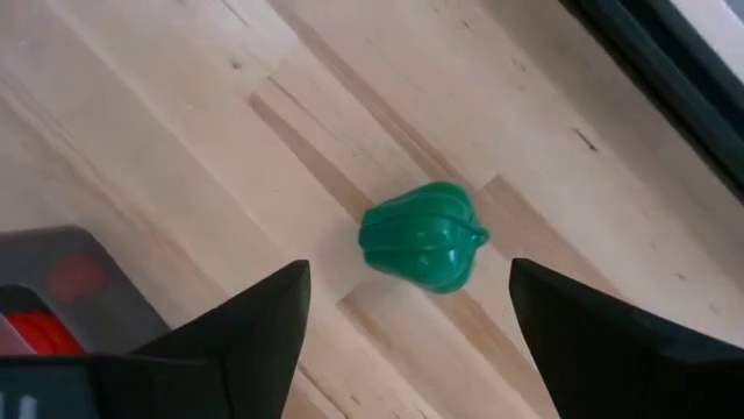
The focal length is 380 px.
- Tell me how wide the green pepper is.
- The green pepper: about 4.9 cm.
